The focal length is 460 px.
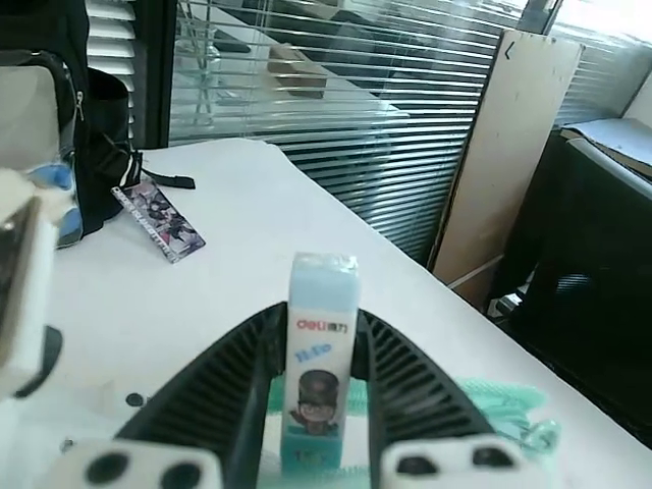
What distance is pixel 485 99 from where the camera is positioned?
3.391ft

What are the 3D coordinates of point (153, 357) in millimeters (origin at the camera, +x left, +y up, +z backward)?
(151, -93, -381)

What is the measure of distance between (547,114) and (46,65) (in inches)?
48.83

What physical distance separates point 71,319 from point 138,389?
3.73 inches

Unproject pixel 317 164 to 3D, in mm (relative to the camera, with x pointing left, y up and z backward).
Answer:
(38, 167, -950)

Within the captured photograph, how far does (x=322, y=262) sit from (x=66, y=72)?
370 mm

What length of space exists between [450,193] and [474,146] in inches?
4.92

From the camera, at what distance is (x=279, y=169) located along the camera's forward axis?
2.377ft

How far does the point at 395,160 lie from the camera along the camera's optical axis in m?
1.100

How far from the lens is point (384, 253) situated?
59.9 cm

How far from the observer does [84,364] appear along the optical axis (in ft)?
1.183

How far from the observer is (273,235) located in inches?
22.43

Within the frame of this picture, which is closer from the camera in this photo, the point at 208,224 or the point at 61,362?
the point at 61,362

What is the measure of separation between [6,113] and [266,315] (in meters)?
0.355

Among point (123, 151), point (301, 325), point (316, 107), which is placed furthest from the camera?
point (316, 107)

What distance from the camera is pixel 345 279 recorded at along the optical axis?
119mm

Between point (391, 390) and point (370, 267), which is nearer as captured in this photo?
point (391, 390)

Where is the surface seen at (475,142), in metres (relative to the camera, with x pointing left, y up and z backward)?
(-0.330, 0.243, -1.088)

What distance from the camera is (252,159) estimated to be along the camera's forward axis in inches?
28.83

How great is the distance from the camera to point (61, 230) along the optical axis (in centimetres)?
43.6

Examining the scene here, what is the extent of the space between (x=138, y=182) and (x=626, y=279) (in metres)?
0.555

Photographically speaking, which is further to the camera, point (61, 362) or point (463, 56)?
point (463, 56)

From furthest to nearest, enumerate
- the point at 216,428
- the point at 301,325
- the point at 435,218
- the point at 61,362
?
1. the point at 435,218
2. the point at 61,362
3. the point at 301,325
4. the point at 216,428
